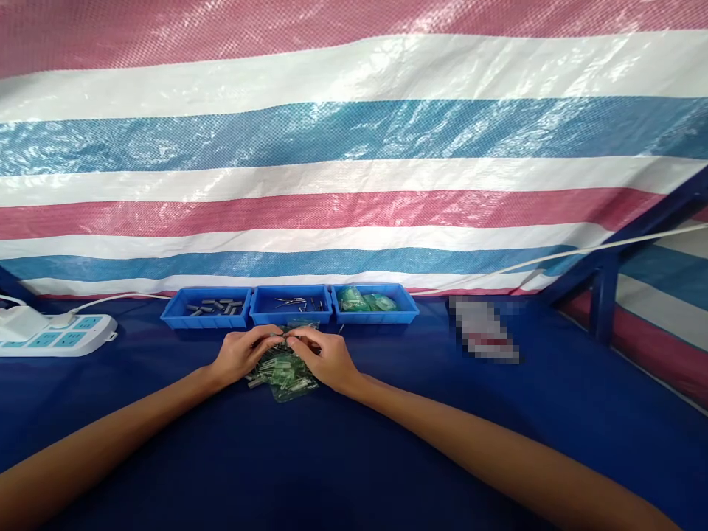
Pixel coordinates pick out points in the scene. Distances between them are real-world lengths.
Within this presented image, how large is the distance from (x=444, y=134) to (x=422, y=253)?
23.5cm

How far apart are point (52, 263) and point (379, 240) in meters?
0.635

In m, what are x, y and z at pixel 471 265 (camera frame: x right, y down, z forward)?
(0.214, 0.001, 0.502)

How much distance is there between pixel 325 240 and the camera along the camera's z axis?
39.5 cm

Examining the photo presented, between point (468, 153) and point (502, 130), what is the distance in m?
0.042

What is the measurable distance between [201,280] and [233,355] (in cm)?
23.7

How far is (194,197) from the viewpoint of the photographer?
283 millimetres

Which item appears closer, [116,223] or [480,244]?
[116,223]

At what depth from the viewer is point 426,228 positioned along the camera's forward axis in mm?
423

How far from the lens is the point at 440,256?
0.468 meters

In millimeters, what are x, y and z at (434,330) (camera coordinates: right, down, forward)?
(181, 203, 609)

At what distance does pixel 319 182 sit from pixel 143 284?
448 millimetres

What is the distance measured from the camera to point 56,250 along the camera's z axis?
291 mm

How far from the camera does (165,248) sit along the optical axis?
1.082ft

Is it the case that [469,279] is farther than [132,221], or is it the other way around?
[469,279]

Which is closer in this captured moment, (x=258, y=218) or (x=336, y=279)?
(x=258, y=218)

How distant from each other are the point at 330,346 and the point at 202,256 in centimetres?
30.3

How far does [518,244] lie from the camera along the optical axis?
48.7cm

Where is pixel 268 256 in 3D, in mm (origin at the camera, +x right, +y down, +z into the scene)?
(-155, -23, 396)

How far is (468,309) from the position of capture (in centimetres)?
54.0

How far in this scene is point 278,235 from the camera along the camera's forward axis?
369 millimetres
